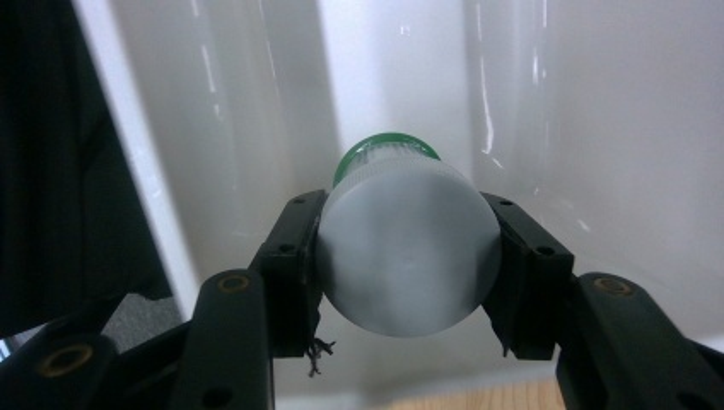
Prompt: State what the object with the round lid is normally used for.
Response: Storing small items or contents

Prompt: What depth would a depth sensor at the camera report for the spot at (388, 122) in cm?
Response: 21.6 cm

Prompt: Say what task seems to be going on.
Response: A gripper seems to be picking a lidded container out of a white bin or placing it in.

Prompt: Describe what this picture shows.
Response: A black two-fingered gripper holds a container with a round pale grey lid and a green part at its far end over a glossy white bin.

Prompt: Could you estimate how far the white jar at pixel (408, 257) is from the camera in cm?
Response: 8.3 cm

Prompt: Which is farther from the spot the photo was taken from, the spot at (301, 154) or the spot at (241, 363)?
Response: the spot at (301, 154)

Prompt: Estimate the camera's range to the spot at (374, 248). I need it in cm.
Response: 8.3 cm

